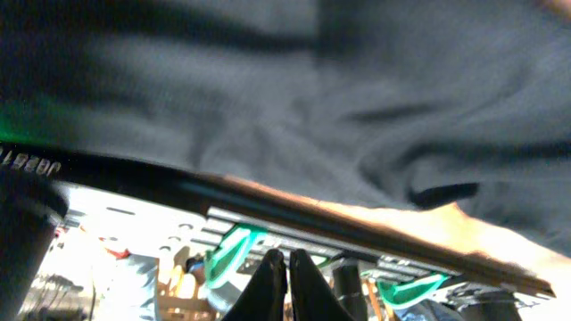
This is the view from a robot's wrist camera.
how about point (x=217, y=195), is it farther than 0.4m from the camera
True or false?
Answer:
false
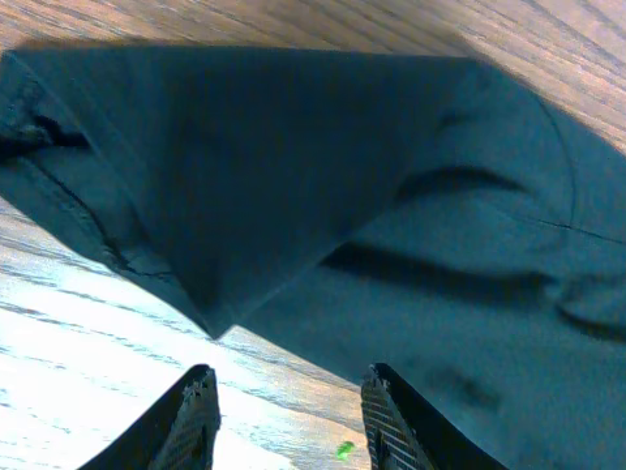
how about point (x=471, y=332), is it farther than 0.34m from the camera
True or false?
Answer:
false
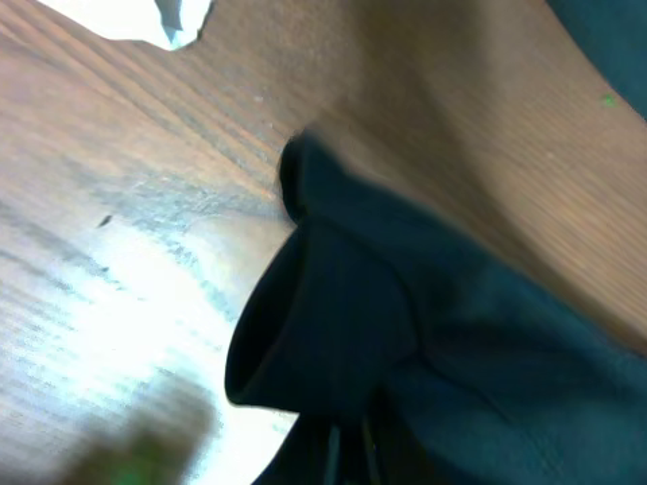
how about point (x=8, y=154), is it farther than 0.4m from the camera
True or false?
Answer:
false
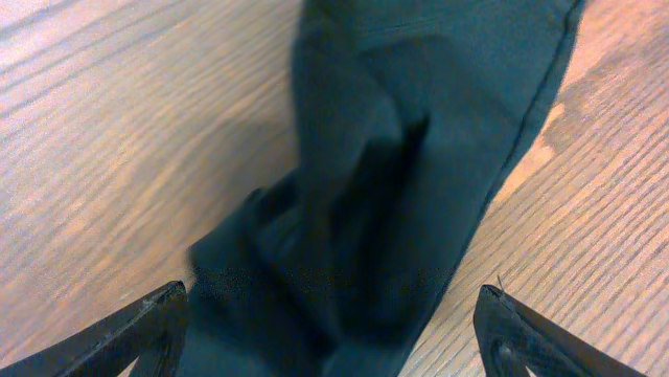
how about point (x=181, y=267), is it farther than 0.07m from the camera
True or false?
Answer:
true
